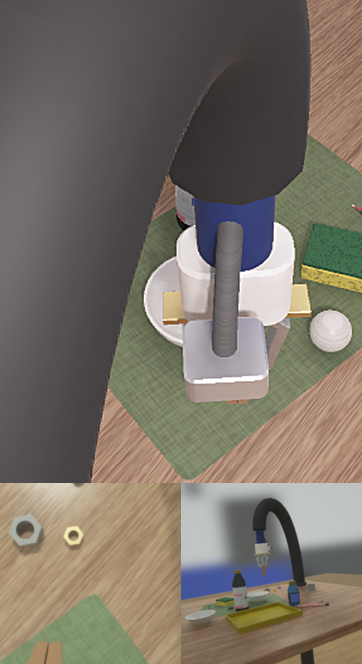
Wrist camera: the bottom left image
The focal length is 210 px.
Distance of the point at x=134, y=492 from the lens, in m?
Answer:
Approximately 0.25m.
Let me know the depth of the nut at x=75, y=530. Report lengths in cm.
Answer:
Approximately 24cm.
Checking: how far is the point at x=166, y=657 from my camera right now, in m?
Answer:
Approximately 0.26m.
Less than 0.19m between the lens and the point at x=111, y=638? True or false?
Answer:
False.
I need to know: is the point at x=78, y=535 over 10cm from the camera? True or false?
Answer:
True.
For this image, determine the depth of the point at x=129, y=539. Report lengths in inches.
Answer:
Approximately 10in.
